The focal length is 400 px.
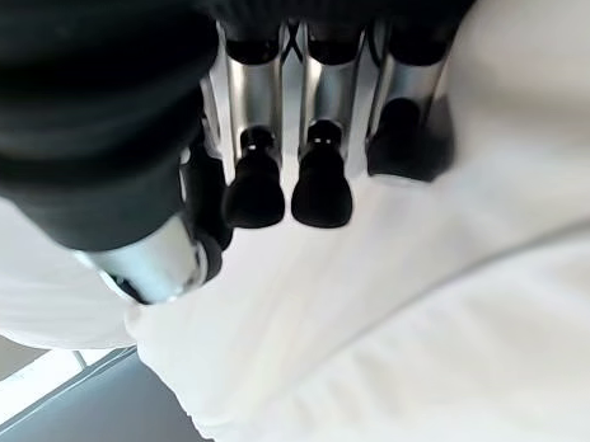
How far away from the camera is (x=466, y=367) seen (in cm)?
14.1

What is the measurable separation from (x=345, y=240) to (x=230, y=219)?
0.07m

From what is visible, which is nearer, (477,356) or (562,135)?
(562,135)

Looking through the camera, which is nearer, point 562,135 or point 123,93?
point 123,93

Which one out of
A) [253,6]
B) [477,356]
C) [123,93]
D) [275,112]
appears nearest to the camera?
[123,93]

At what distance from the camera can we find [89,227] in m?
0.07

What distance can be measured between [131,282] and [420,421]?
0.417 feet

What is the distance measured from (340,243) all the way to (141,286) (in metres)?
0.09

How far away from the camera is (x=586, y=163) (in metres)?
0.09

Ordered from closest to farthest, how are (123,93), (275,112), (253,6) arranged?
(123,93), (253,6), (275,112)

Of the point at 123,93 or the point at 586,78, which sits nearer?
the point at 123,93

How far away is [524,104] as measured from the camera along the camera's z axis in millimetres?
88

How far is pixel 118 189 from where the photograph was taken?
0.216 ft

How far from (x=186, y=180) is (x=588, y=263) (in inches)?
4.15

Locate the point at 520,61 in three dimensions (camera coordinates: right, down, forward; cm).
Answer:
(4.7, -3.3, 8.5)

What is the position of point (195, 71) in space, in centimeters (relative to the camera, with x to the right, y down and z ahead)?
(-1.5, -2.3, 6.1)

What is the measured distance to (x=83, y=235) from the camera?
0.07 meters

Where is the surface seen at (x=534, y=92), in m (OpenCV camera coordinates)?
(0.050, -0.027, 0.086)

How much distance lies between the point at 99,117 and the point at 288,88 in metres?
0.07

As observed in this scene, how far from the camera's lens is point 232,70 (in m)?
0.10

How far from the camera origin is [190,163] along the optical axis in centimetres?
12.0

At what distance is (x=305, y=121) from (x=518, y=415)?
0.12 metres

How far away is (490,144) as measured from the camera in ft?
0.31
